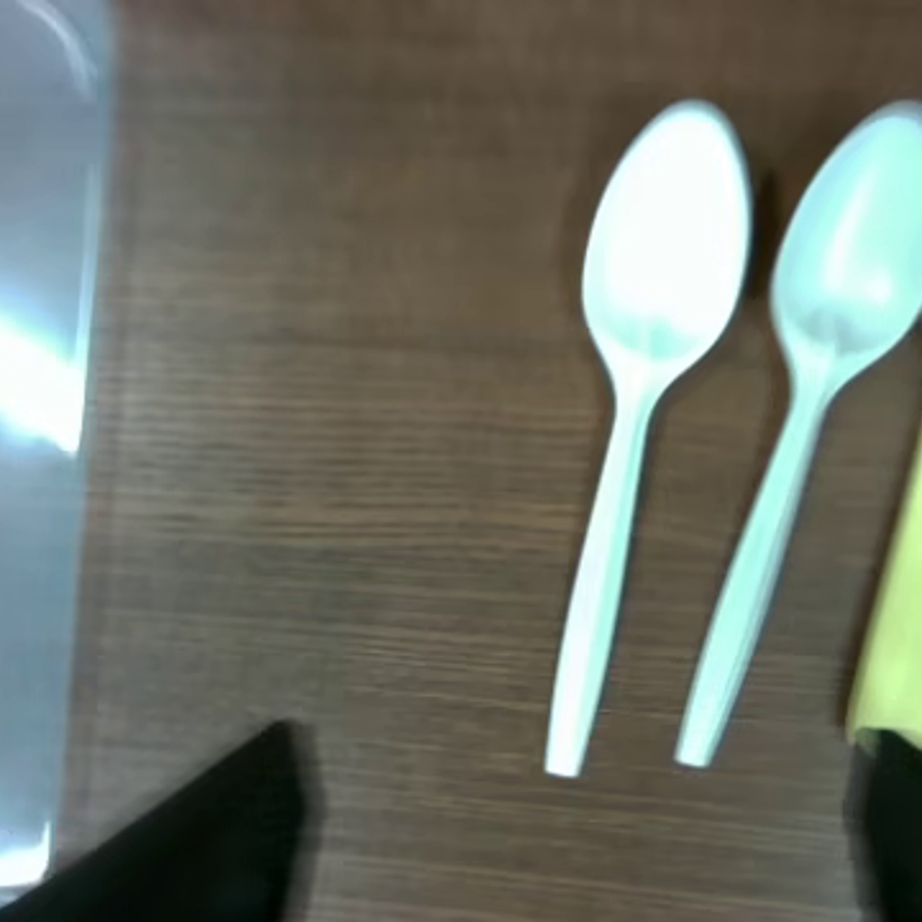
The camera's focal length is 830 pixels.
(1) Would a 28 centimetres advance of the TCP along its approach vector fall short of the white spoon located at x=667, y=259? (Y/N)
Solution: N.
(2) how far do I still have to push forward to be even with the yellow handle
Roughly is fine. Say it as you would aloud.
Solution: Ten centimetres.
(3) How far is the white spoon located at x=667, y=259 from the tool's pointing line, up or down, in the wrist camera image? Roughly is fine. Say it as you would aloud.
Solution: Three centimetres up.
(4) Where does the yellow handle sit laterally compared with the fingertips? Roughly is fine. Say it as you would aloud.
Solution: Eight centimetres right.
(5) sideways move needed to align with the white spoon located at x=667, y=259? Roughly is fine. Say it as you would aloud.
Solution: Two centimetres right.
